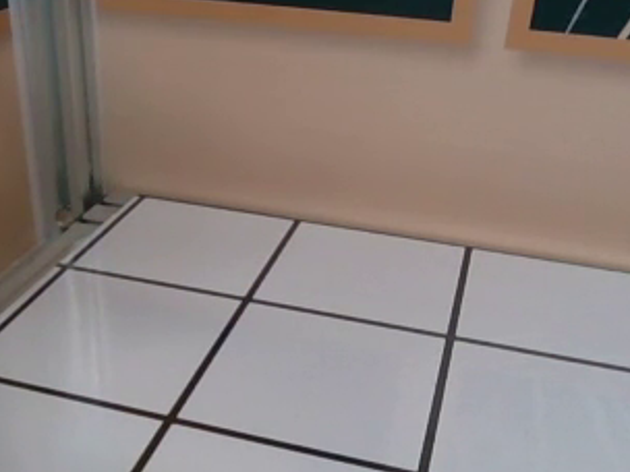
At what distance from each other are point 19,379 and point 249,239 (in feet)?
0.553

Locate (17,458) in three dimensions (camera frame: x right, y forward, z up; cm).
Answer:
(-11.0, 28.8, -8.2)

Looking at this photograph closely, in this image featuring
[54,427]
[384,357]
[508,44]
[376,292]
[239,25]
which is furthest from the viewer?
[239,25]

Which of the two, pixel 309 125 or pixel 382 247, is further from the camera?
pixel 309 125

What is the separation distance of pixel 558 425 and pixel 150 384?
16.7 centimetres

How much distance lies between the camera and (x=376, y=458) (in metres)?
0.304

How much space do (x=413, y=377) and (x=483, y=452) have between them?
52mm

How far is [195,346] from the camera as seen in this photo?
36.4 cm

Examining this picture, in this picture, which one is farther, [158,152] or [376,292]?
[158,152]

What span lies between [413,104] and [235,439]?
25.3cm

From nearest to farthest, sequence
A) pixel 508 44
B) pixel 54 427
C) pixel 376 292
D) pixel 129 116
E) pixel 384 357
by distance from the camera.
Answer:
pixel 54 427 → pixel 384 357 → pixel 376 292 → pixel 508 44 → pixel 129 116

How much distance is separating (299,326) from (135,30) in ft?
0.775

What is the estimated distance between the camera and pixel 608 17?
44.9cm

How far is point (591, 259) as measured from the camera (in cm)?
49.8

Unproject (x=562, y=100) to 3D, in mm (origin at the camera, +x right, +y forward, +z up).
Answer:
(134, 469, 73)

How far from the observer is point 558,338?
0.390 metres

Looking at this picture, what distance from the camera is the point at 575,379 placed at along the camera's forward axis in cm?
36.1

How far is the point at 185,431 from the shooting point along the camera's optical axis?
0.309 m

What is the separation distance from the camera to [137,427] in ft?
1.015

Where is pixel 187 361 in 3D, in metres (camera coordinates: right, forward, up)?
(-0.056, 0.353, -0.055)

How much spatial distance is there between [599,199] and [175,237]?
24.3 centimetres

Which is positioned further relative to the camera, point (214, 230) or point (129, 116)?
point (129, 116)

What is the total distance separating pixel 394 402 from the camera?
33.6 centimetres
